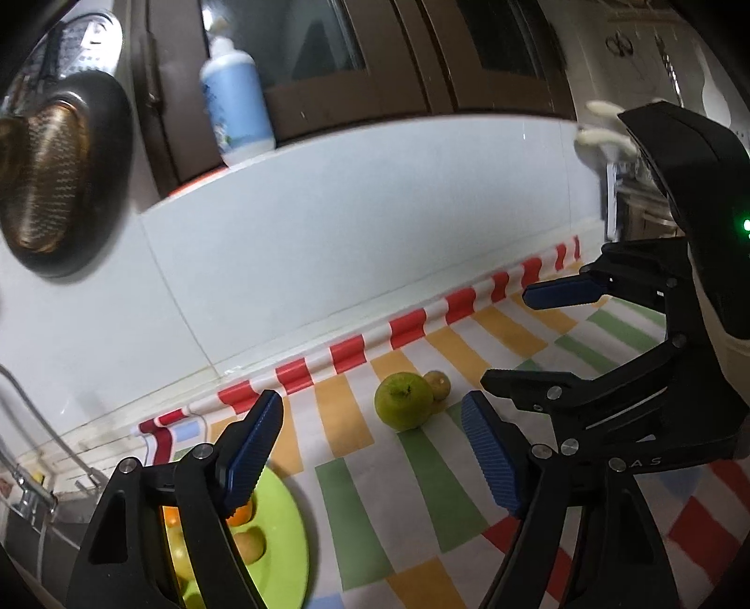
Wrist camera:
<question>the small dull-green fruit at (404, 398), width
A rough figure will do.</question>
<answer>0.05 m</answer>
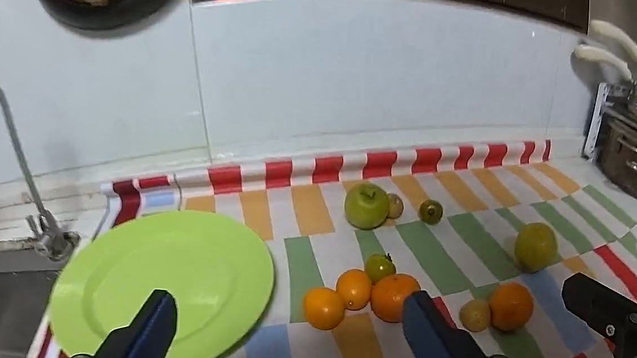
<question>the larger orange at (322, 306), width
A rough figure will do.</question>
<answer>0.03 m</answer>
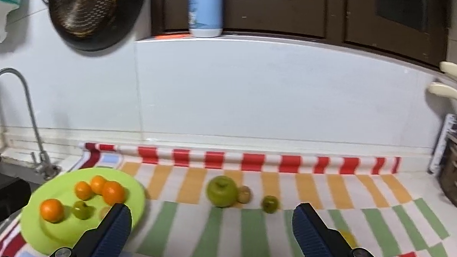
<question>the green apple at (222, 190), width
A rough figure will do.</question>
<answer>0.05 m</answer>
